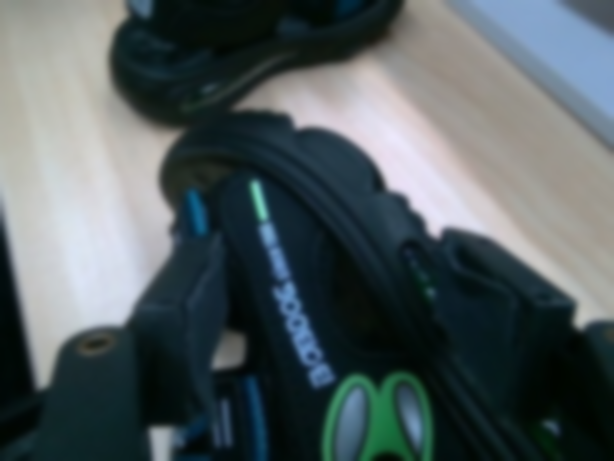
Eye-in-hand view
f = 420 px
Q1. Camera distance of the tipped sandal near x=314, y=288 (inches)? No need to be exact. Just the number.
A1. 4

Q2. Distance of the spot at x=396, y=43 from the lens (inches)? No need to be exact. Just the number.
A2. 11

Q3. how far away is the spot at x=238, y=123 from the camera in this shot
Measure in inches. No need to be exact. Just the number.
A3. 6

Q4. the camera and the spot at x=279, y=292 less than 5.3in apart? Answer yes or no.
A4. Yes

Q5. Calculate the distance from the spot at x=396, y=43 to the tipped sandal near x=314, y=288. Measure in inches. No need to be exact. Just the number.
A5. 9

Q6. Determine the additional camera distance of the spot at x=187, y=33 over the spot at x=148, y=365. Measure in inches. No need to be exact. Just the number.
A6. 5

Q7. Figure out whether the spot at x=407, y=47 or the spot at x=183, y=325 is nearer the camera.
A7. spot at x=183, y=325

